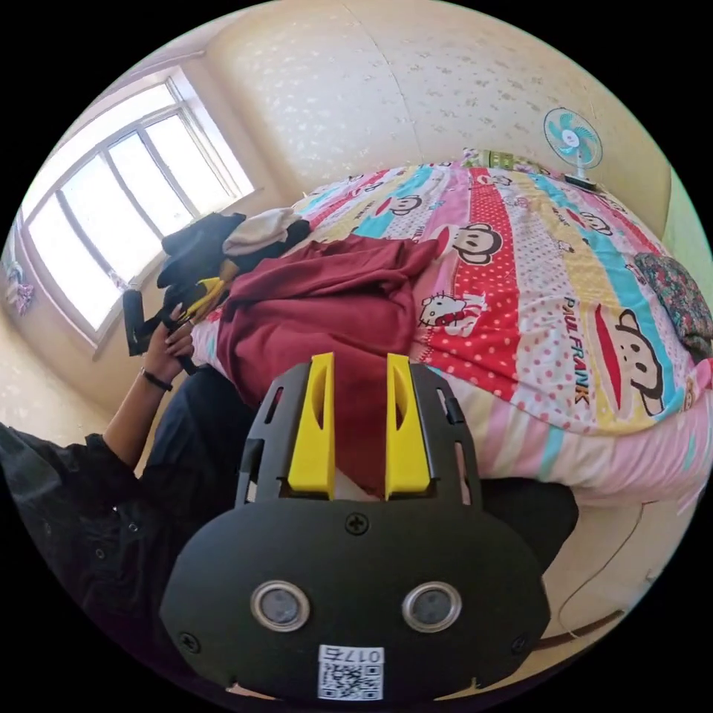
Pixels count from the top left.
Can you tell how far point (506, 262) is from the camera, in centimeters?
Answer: 28.6 centimeters
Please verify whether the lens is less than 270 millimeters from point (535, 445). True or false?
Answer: True
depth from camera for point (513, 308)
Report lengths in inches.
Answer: 8.8 inches
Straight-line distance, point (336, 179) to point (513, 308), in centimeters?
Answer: 186.7 centimeters
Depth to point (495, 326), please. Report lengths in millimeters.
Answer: 216 millimeters
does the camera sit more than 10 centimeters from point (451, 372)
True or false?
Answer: True
